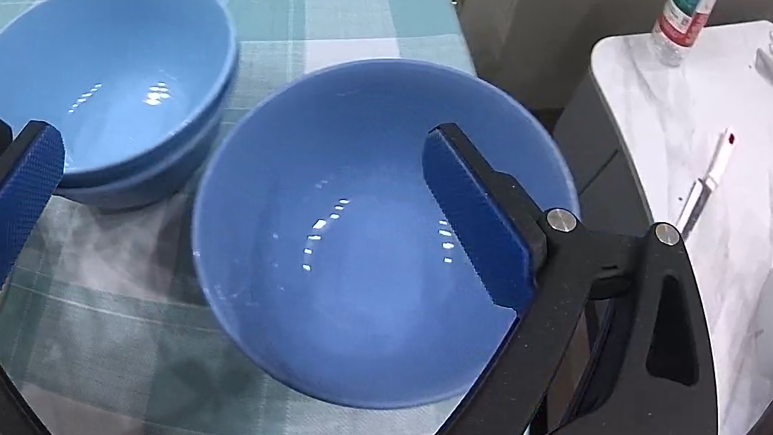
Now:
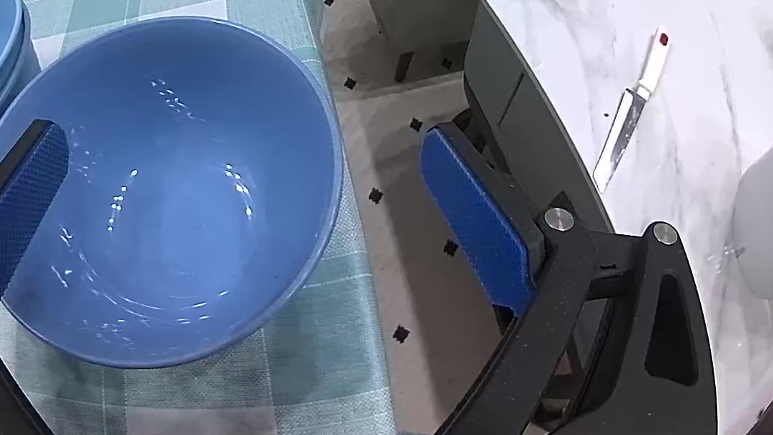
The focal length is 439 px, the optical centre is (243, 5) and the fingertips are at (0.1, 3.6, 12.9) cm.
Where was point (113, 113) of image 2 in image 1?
[334, 145]
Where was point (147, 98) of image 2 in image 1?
[371, 134]
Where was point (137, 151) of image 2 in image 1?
[346, 185]
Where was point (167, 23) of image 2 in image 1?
[410, 66]
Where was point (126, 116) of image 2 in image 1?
[346, 147]
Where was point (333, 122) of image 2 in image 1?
[573, 194]
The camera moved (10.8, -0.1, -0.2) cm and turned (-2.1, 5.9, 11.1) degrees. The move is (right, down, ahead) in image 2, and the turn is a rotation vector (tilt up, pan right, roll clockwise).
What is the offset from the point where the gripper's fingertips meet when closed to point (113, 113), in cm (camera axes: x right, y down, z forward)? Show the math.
Match in image 1: (334, 145)
Lens distortion: small
Without the rotation = (334, 145) rotated by (2.1, -5.9, -11.1) degrees = (310, 110)
Shift in x = 310 - 113 = 197 px
Pixels from centre = 310 - 243 = 67 px
Depth = (focal length * move right - pixels from centre * move ahead) / shift = (439 * 10.8 - 67 * (-0.2)) / 197 = (4741.2 - (-13.4)) / 197 = 4754.6 / 197 = 24.1 cm
Right of the camera ~ -7.6 cm
Down from the camera ~ 6.2 cm
Offset = (right, down, depth) - fingertips = (-7.6, 6.2, 24.1) - (0.1, 3.6, 12.9) = (-7.7, 2.6, 11.2) cm
Is that point where the fingertips would close? no
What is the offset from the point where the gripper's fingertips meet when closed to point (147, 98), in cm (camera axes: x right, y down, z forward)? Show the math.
Match in image 1: (371, 134)
Lens distortion: small
Without the rotation = (371, 134) rotated by (2.1, -5.9, -11.1) degrees = (342, 92)
Shift in x = 342 - 147 = 195 px
Pixels from centre = 342 - 243 = 99 px
Depth = (focal length * move right - pixels from centre * move ahead) / shift = (439 * 10.8 - 99 * (-0.2)) / 195 = (4741.2 - (-19.8)) / 195 = 4761 / 195 = 24.4 cm
Right of the camera ~ -5.5 cm
Down from the camera ~ 5.3 cm
Offset = (right, down, depth) - fingertips = (-5.5, 5.3, 24.4) - (0.1, 3.6, 12.9) = (-5.6, 1.7, 11.5) cm
Is that point where the fingertips would close? no
